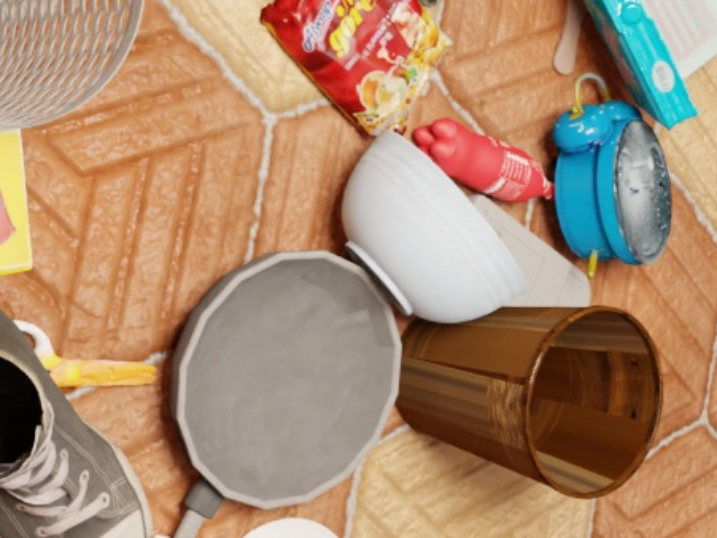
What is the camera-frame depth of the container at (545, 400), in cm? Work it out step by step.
Edges: (395, 400), (662, 400)
Physical size parallel to the image plane ≈ 19.3 cm
Apparent size = 662 - 395 = 267 px
Focal length ≈ 1460 px
Depth = focal length * physical size / apparent size = 1460 * 19.3 / 267 = 105.5 cm
